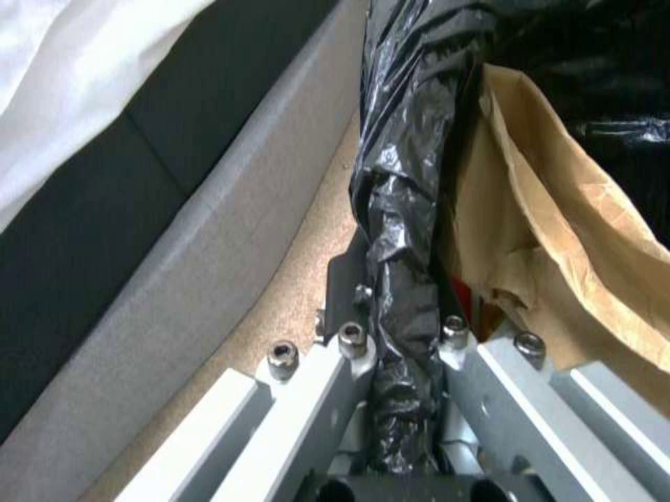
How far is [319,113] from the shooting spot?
23.11 inches

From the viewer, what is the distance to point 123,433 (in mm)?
508

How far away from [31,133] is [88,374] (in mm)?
242

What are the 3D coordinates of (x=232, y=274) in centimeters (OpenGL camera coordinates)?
(-15.5, -2.4, -51.4)

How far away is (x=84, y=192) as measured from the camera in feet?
1.187

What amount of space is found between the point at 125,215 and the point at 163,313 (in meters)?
0.113

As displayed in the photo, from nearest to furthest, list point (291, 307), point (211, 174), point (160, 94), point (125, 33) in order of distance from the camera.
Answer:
1. point (125, 33)
2. point (160, 94)
3. point (211, 174)
4. point (291, 307)

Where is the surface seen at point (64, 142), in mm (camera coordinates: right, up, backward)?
(-259, 80, -322)

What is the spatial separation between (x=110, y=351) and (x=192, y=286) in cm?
11.6

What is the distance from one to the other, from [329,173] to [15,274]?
47.8cm

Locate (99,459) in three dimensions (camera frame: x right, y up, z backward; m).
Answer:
(-0.352, -0.232, -0.502)

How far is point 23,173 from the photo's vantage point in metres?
0.303

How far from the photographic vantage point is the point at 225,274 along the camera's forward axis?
0.505m

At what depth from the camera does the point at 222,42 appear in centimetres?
42.7

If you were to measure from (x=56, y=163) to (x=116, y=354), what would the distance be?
0.675 feet

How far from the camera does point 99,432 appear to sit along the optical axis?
480 mm

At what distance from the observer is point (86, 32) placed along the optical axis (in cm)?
30.9

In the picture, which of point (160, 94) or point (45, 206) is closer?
point (45, 206)

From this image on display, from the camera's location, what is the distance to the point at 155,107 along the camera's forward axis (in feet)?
1.280

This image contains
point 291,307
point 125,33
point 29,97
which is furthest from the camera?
point 291,307

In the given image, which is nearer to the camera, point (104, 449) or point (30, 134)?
point (30, 134)

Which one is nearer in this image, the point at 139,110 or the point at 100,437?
the point at 139,110

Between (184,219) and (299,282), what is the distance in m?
0.206
